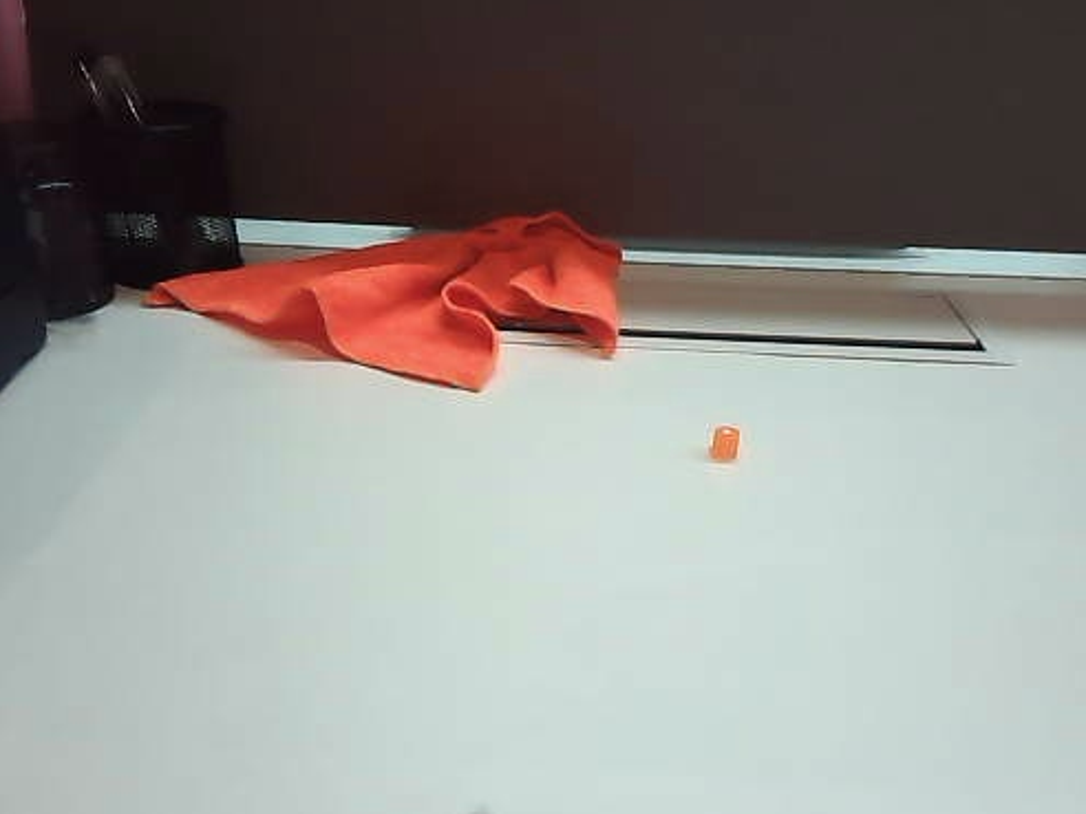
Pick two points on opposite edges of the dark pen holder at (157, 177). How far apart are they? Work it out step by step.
True size ≈ 10.5 cm
Edge pixels: (148, 107), (168, 276)
Size in the image = √((168 − 148)² + (276 − 107)²) = 170 px
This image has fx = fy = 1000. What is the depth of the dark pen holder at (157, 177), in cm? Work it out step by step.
Depth = focal length × true size ÷ size in the image = 1000 × 10.5 ÷ 170 = 61.8 cm
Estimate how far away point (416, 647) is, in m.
0.345
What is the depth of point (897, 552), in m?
0.404
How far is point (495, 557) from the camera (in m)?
0.393
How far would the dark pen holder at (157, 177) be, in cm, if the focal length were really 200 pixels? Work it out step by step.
Depth = focal length × true size ÷ size in the image = 200 × 10.5 ÷ 170 = 12.4 cm
